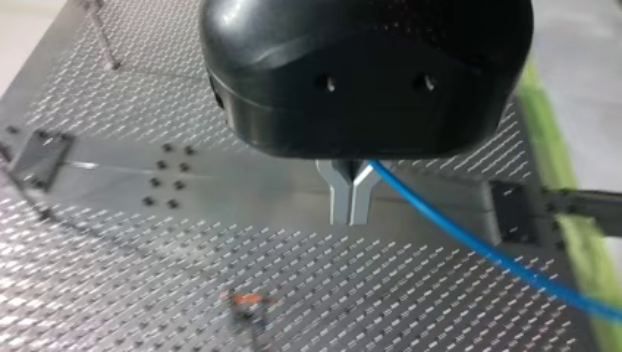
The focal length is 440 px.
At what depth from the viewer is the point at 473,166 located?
2.127ft

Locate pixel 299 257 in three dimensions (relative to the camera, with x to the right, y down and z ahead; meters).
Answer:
(-0.018, 0.088, 0.543)

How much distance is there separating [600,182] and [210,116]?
1.898 ft

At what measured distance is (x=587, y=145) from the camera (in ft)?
2.276

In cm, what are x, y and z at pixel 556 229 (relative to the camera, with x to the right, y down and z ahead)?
(32.1, 5.8, 59.5)

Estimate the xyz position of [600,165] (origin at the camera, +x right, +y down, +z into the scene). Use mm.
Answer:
(430, -31, 672)

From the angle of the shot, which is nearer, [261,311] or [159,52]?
[261,311]

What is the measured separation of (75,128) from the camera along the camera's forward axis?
2.055 feet

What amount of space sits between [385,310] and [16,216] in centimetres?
45.5

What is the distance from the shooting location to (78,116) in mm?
639

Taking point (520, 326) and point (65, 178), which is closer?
point (520, 326)

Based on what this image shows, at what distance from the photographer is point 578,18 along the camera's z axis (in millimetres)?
906

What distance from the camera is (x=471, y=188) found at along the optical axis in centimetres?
62.5

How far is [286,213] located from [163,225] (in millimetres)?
153

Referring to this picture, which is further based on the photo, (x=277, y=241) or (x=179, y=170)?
(x=179, y=170)

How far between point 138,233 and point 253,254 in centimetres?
14.1

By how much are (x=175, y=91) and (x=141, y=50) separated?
0.114m

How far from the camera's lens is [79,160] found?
59.7cm

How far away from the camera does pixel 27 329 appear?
46.7 cm

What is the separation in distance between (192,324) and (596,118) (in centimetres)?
69.5

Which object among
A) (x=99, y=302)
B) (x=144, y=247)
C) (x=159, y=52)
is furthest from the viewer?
(x=159, y=52)

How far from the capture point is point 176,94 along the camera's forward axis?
681 millimetres

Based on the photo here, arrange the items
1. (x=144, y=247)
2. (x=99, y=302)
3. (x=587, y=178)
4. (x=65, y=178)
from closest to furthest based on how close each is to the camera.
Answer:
(x=99, y=302)
(x=144, y=247)
(x=65, y=178)
(x=587, y=178)
